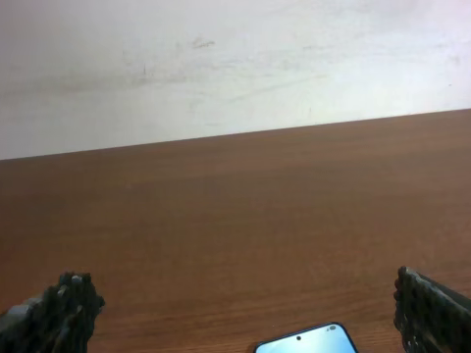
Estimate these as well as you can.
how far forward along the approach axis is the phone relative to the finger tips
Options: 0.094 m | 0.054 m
0.094 m
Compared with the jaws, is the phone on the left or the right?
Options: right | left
right
